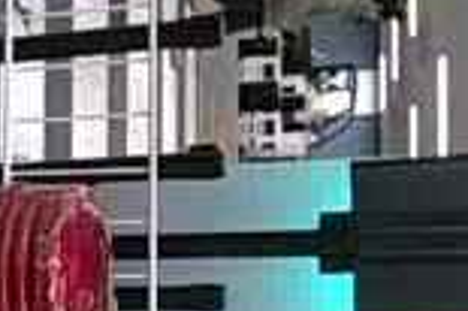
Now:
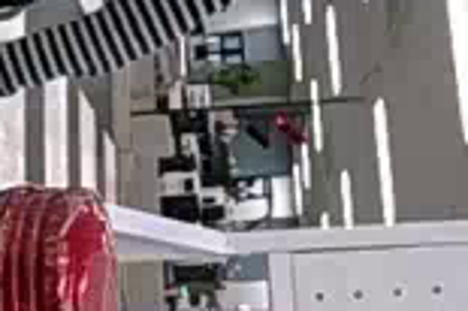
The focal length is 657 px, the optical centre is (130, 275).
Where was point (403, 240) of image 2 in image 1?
out of view
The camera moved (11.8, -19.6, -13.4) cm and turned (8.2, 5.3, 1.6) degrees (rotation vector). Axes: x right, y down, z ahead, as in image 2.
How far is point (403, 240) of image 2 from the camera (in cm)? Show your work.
In image 1: out of view, so can't triangulate
Depth by eye ~ 43.1 cm
